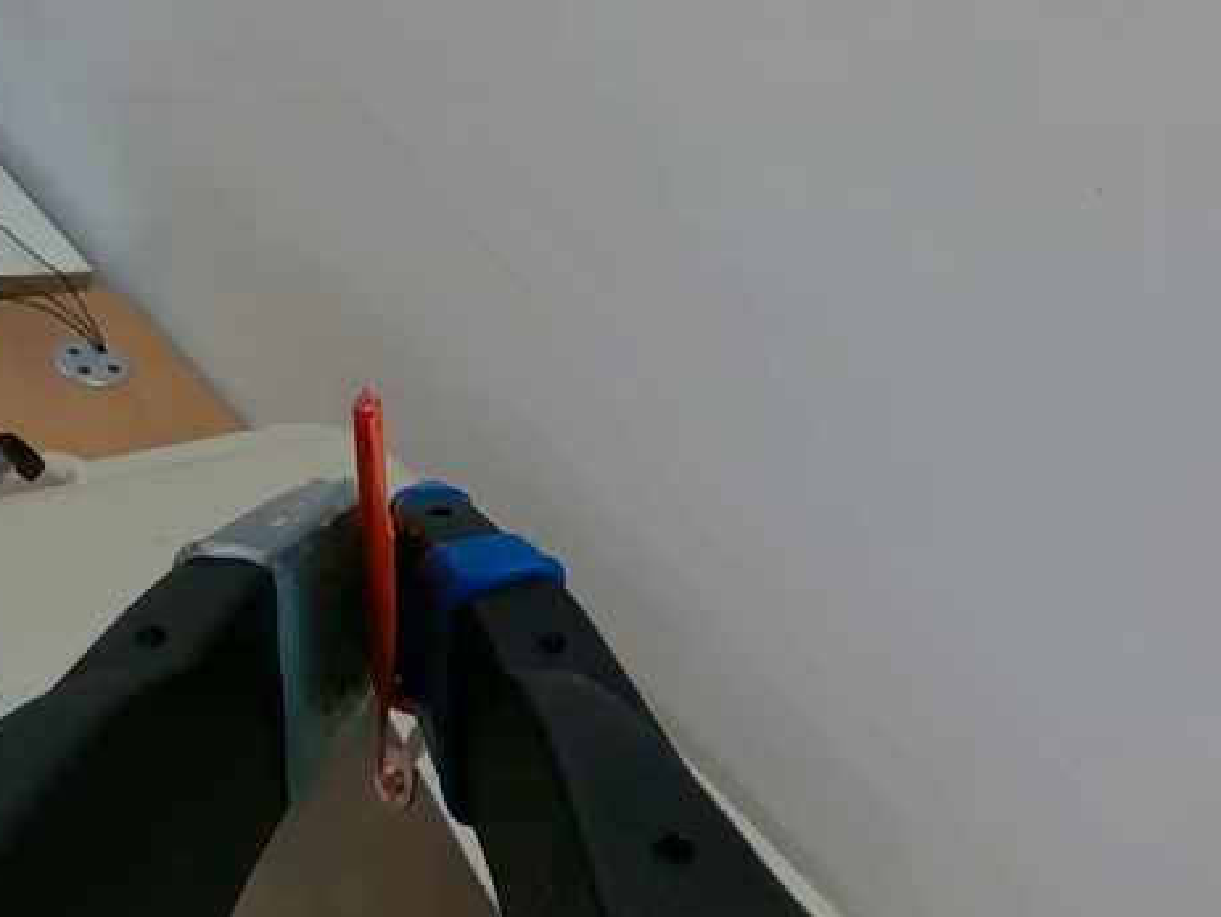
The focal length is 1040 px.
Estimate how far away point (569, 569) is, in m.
0.818
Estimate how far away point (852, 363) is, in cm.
63.8
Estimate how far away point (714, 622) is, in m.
0.744
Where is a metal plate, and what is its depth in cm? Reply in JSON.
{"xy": [88, 366], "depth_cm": 101.4}
